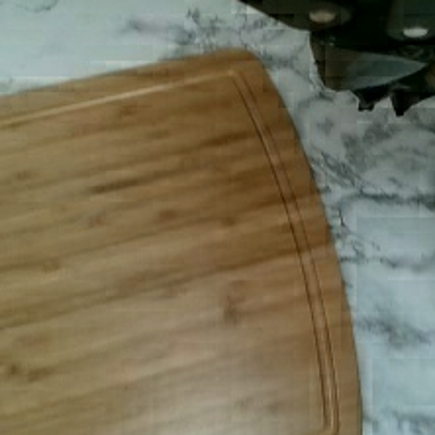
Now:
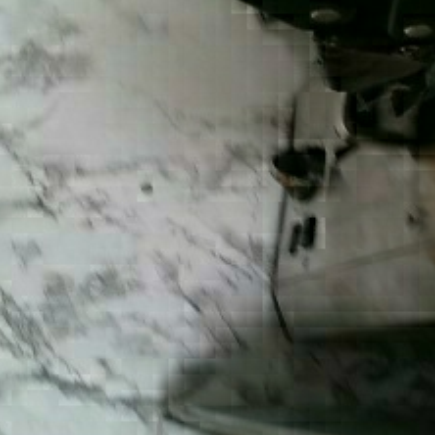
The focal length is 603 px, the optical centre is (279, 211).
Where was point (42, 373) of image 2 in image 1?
[360, 193]
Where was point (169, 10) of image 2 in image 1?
out of view
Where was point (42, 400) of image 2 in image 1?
[365, 208]
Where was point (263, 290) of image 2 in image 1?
out of view
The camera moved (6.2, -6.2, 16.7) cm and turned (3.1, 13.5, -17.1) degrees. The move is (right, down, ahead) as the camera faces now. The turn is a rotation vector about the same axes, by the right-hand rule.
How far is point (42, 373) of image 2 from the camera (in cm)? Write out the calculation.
In image 1: (360, 193)
Lens distortion: small
Without the rotation = (360, 193) rotated by (-3.1, -13.5, 17.1) degrees = (216, 229)
Parallax in x = 216 − 42 = 174 px
Pixels from centre = 216 − 279 = -63 px
Depth = (focal length × move right − pixels from centre × move ahead) / parallax = (603 × 6.2 − (-63) × 16.7) / 174 = (3738.6 − (-1052.1)) / 174 = 4790.7 / 174 = 27.5 cm
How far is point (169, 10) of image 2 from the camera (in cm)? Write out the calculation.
In image 1: out of view, so can't triangulate
Depth ≈ 33.8 cm
